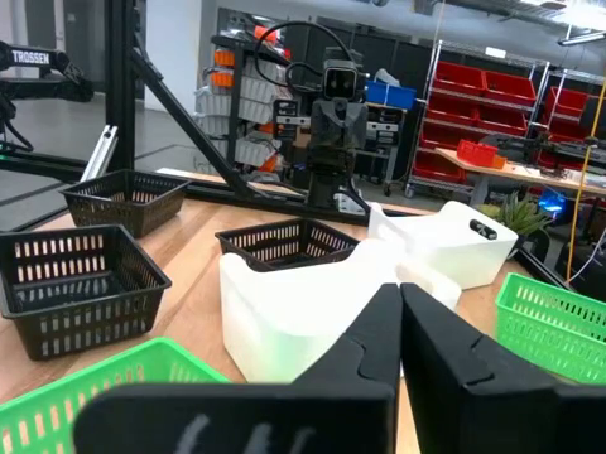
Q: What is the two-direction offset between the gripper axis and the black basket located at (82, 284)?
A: 29.3 cm to the left and 14.3 cm down
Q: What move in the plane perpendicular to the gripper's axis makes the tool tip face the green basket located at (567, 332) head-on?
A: 19.2 cm to the right and 17.7 cm down
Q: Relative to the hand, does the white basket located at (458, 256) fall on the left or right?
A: right
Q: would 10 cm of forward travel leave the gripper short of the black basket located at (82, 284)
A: yes
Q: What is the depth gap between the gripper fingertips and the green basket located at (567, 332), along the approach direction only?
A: ~23.8 cm
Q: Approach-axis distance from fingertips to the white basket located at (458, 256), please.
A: ~37.6 cm
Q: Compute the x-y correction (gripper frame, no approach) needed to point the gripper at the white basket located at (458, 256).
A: 11.6 cm to the right and 15.9 cm down
